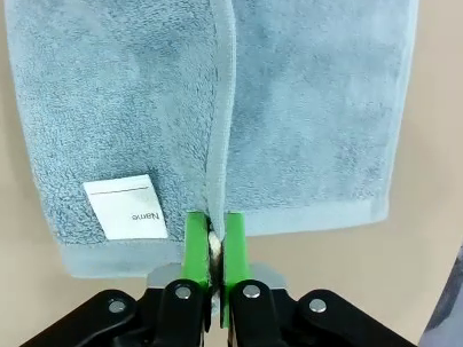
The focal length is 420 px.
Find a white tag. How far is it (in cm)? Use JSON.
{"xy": [126, 207], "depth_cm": 21.1}
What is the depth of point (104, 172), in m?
0.21
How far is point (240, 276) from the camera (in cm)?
11.1
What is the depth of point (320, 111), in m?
0.23
